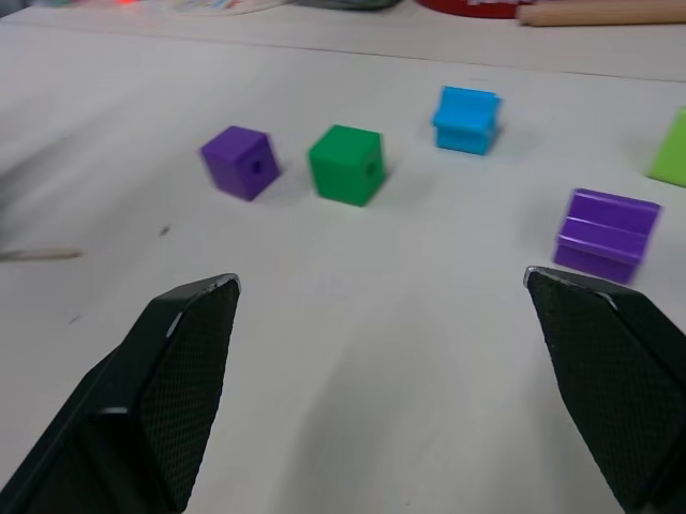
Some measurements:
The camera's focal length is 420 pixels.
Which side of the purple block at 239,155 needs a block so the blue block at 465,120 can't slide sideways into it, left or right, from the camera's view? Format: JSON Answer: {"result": "right"}
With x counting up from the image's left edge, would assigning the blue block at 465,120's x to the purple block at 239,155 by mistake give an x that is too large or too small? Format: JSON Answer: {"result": "too large"}
